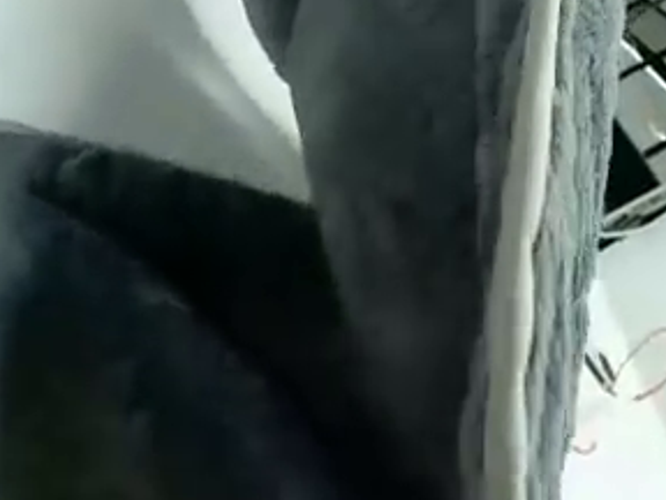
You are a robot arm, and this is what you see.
What's the depth of the surface at (634,163) in this frame?
=> 3.08 m
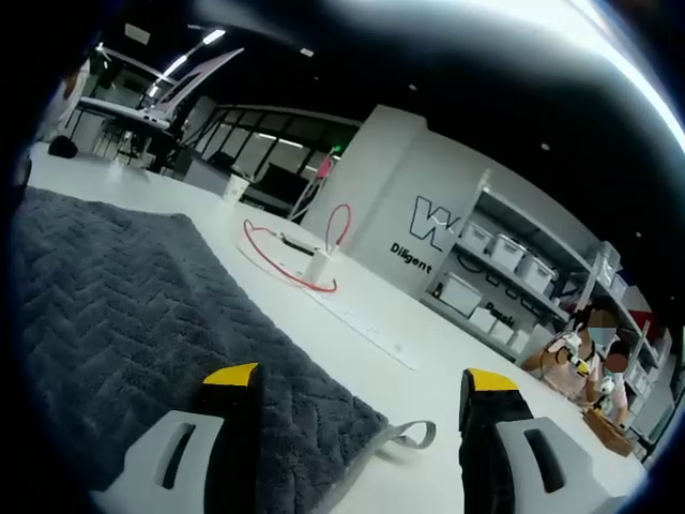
What's the depth of the surface at (448,298) in this frame?
=> 2.00 m
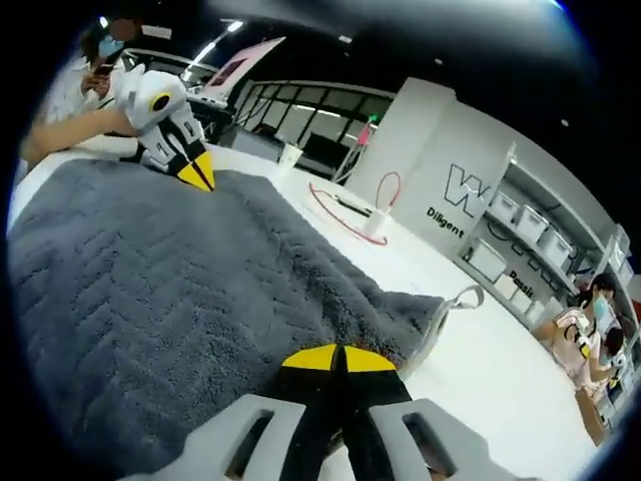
What's the depth of the surface at (433,187) in this frame?
=> 2.28 m
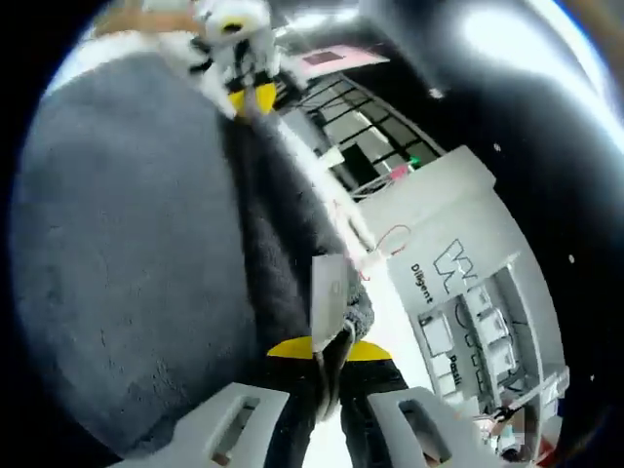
What's the depth of the surface at (416,245) in this frame?
=> 2.46 m
